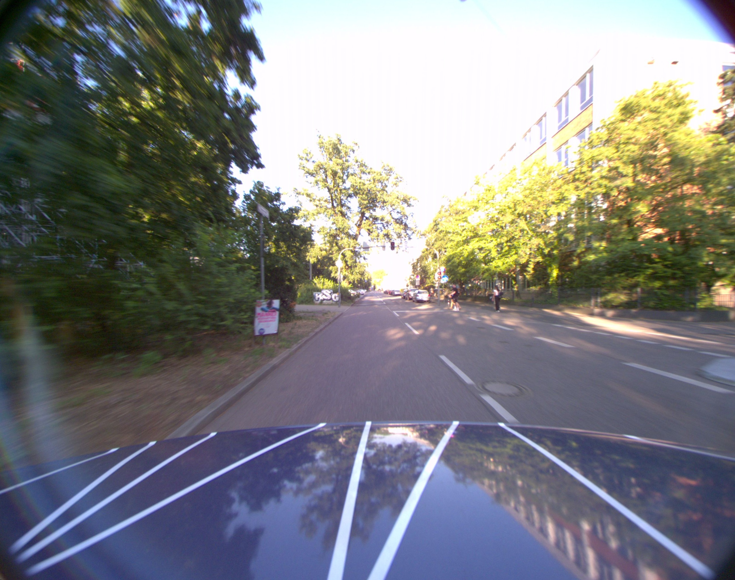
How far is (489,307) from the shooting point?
2041cm

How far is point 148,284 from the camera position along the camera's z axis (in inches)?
192

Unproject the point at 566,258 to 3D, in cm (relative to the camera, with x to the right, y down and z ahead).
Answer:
(1339, -234, 1751)

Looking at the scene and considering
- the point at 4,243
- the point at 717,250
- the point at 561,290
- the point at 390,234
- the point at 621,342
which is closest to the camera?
the point at 4,243

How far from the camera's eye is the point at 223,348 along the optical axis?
647cm

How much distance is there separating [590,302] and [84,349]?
21.8m

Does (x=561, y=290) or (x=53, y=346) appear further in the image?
(x=561, y=290)

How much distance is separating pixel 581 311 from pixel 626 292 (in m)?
2.85

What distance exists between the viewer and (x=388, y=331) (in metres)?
10.1

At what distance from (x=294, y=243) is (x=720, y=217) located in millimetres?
17940

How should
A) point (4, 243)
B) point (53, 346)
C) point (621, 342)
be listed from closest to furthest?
point (4, 243) → point (53, 346) → point (621, 342)

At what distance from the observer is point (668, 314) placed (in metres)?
11.4

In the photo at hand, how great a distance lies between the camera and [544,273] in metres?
17.3

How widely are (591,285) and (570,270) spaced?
5671 mm

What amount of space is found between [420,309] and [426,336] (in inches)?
480

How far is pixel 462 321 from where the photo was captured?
12.7m

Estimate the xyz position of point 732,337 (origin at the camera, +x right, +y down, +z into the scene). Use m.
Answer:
(12.27, 1.51, 8.72)

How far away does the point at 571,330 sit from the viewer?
9.98 meters

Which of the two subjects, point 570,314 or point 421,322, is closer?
point 421,322

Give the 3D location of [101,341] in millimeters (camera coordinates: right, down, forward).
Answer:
(-5198, 940, 5021)

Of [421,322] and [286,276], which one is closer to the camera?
[286,276]

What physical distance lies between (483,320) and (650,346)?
634cm

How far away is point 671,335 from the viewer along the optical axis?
928 centimetres
